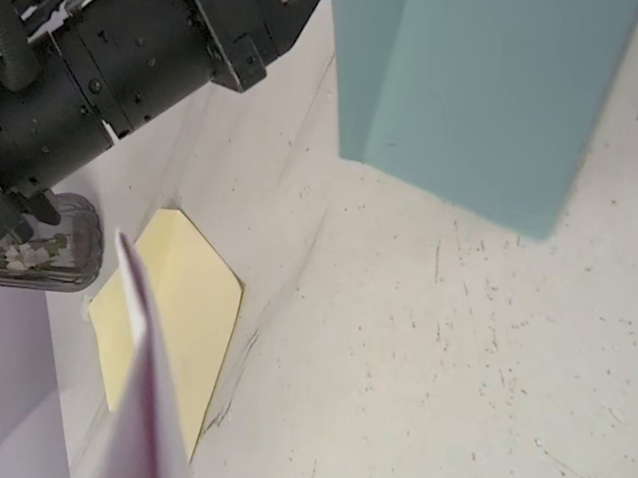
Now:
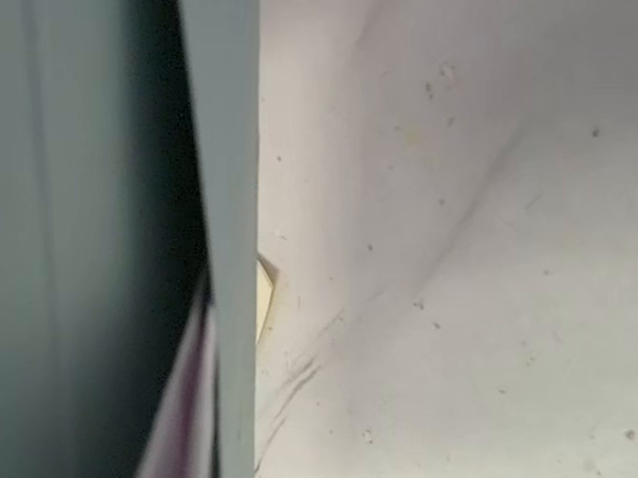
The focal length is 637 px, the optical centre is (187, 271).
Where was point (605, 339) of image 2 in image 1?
[351, 289]
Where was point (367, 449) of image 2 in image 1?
[278, 371]
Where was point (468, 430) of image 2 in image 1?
[313, 345]
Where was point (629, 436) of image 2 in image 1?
[359, 329]
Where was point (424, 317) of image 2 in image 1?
[299, 294]
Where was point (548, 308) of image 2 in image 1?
[335, 280]
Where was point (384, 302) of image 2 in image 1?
[285, 291]
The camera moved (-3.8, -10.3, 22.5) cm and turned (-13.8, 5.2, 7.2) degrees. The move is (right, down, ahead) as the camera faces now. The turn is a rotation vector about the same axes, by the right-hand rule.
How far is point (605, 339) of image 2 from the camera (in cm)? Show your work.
In image 1: (351, 289)
Lens distortion: small
Corrected for the turn = (351, 289) rotated by (13.8, -5.2, -7.2) degrees = (285, 117)
Disparity in x = 285 - 605 = -320 px
Pixels from centre = 285 - 187 = 98 px
Depth = (focal length * move right - pixels from centre * move ahead) / disparity = (637 * (-3.8) - 98 * 22.5) / (-320) = (-2420.6 - 2205) / (-320) = -4625.6 / (-320) = 14.5 cm
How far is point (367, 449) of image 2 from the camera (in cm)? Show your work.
In image 1: (278, 371)
Lens distortion: small, but non-square pixels can throw off triangulation
Estimated depth ~ 21.4 cm
